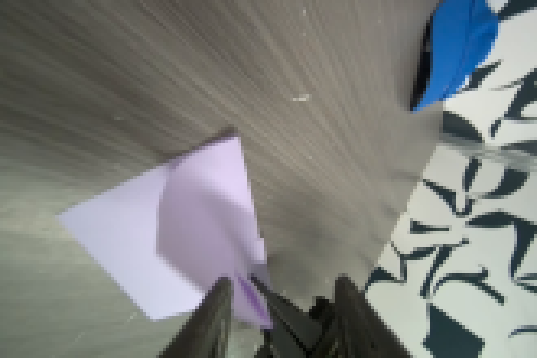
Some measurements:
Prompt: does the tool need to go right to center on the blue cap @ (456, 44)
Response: Yes.

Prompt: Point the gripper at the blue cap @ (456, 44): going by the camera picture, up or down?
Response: Shift up.

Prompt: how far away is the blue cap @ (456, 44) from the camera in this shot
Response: Close to 0.330m.

